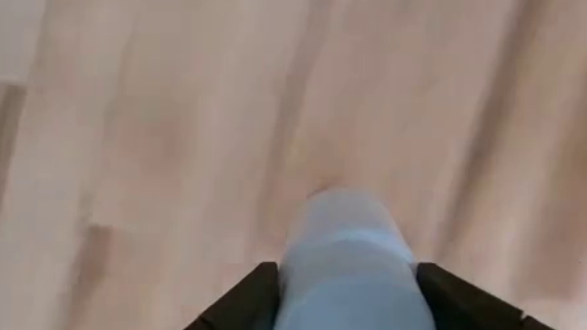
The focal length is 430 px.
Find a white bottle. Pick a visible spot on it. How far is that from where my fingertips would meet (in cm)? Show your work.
Where the fingertips would meet: at (354, 279), depth ≈ 10.9 cm
White bottle: at (354, 325), depth ≈ 8.4 cm
Forward = object depth - fingertip depth = 8.4 - 10.9 = -2.5 cm
Right of the fingertips ≈ -0.2 cm
Down from the fingertips ≈ 0.5 cm
Straight-line distance = √(forward² + right² + down²) = √((-2.5)² + (-0.2)² + 0.5²) = 2.6 cm
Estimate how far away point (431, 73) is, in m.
0.21
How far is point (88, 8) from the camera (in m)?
0.20
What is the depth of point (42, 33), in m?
0.20
